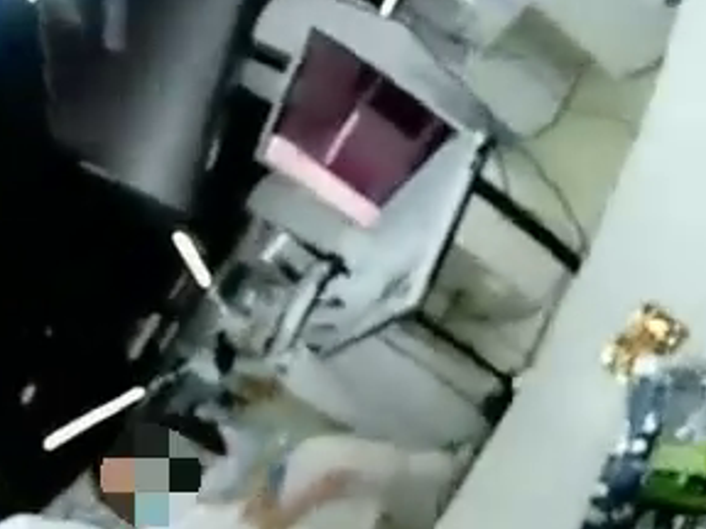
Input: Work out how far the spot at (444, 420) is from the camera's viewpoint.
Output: 171.6 centimeters
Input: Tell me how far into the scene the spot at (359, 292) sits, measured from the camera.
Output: 70.7 centimeters
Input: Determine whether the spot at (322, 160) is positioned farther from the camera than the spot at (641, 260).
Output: yes
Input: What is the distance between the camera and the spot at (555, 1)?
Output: 240.1 centimeters
